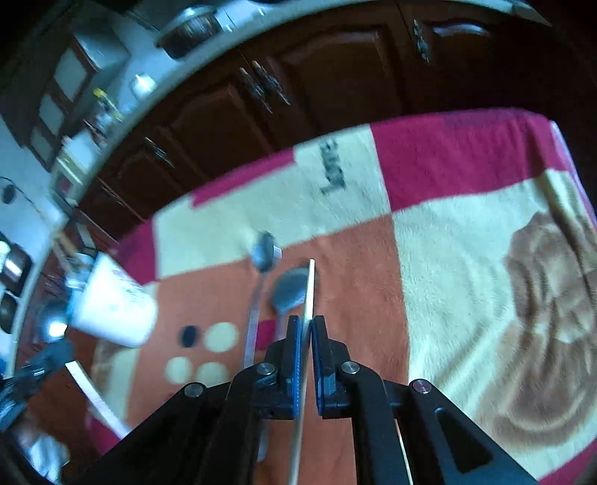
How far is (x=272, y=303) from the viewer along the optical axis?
0.202m

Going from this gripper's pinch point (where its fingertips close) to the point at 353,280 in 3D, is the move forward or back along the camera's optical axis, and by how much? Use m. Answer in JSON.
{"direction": "forward", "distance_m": 0.054}

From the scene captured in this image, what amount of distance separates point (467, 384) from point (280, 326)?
0.494ft

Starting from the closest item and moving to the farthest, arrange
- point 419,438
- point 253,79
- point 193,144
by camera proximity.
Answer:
point 419,438 < point 253,79 < point 193,144

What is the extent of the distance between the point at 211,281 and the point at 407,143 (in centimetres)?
25.8

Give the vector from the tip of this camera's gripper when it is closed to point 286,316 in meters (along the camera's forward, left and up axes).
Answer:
(0.059, 0.013, -0.006)

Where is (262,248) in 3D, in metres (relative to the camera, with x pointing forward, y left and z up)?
(0.234, 0.039, 0.017)

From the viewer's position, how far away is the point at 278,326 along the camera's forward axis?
18.6cm

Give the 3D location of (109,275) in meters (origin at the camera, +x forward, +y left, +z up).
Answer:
(0.217, 0.241, -0.013)

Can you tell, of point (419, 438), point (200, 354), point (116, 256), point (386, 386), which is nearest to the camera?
point (419, 438)

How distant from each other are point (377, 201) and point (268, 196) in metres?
0.115

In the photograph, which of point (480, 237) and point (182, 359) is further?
point (182, 359)

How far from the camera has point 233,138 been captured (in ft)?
1.938

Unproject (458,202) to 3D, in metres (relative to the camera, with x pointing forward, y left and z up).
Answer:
(0.164, -0.141, 0.056)

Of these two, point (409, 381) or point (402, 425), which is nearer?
point (402, 425)

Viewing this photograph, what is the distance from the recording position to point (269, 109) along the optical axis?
512mm

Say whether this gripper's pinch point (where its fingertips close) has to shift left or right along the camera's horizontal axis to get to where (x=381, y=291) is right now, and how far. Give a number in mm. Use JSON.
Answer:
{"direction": "right", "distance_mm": 61}

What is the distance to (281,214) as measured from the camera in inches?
9.34

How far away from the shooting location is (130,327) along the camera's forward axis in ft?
0.787

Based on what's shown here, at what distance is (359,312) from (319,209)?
10.8 cm

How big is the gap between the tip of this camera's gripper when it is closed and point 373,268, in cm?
8.4

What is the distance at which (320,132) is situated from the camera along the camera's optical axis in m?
0.566

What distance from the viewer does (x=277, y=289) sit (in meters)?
0.206

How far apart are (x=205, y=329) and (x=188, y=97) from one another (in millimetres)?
624

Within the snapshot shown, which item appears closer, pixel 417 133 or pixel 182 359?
pixel 417 133

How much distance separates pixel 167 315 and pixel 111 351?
0.630ft

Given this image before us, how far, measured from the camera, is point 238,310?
0.217 metres
